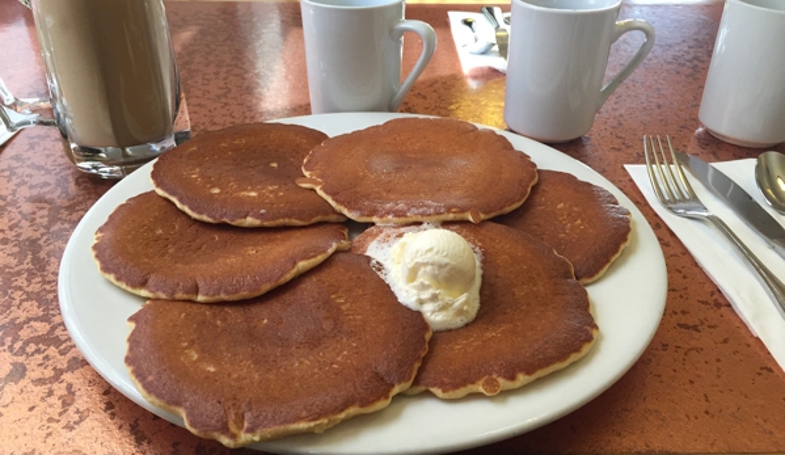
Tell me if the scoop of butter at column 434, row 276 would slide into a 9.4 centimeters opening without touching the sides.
Yes.
